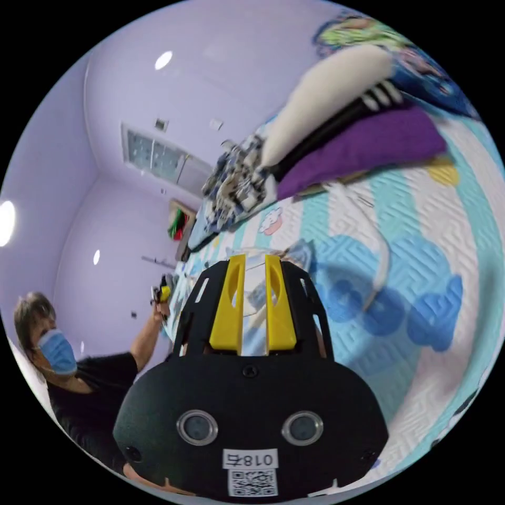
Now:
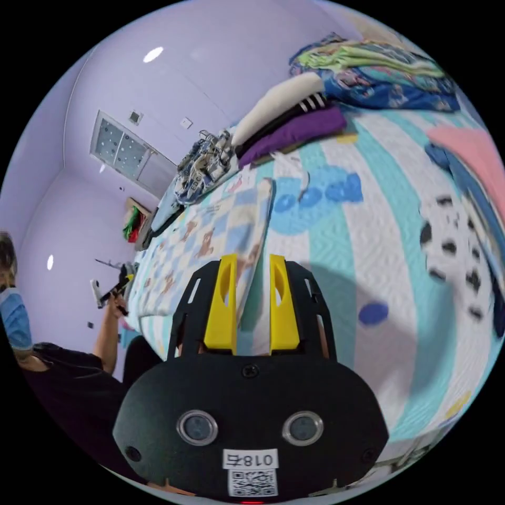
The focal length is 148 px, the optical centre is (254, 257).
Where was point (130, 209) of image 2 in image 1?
[174, 210]
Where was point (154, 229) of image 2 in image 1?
[190, 247]
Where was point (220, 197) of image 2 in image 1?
[255, 238]
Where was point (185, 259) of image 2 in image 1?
hidden
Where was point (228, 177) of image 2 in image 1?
[264, 206]
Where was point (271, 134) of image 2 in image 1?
[322, 149]
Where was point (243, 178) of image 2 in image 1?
[285, 214]
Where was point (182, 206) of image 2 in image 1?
[215, 232]
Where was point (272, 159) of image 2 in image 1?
[326, 191]
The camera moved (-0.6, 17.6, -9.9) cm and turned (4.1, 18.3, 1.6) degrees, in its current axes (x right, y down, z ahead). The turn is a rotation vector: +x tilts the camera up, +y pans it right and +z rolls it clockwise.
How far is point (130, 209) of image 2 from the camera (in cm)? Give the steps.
Same point in image 1: (174, 210)
Lens distortion: too large to triangulate
Depth ≈ 186.0 cm
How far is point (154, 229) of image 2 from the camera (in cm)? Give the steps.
Same point in image 1: (190, 247)
Lens distortion: too large to triangulate
Depth ≈ 74.8 cm
